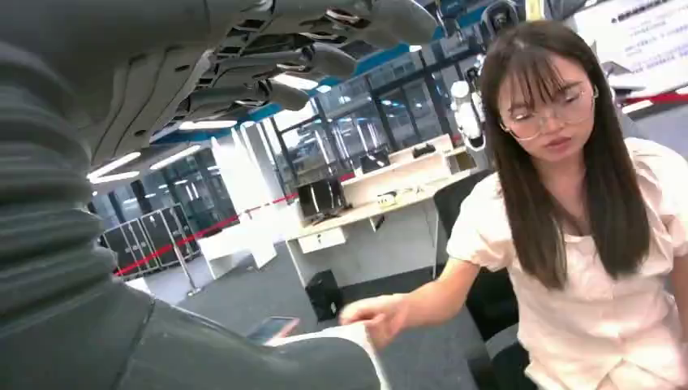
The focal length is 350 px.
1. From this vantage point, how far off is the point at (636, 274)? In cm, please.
~50.8 cm
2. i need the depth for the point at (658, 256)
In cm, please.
~49.8 cm
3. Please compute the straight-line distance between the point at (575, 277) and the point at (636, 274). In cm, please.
~7.9 cm
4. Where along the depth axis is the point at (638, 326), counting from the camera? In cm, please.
~53.7 cm
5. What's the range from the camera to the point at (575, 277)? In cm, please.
~53.6 cm
